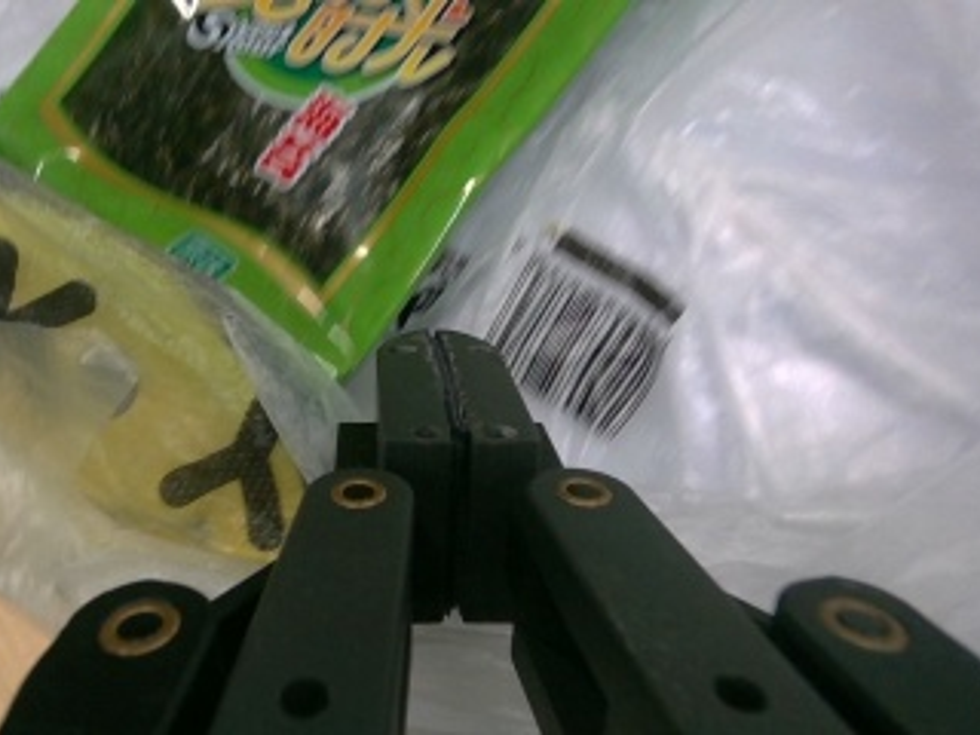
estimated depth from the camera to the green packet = 0.130 metres
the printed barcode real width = 0.029 metres
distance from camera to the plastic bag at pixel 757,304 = 0.110 metres
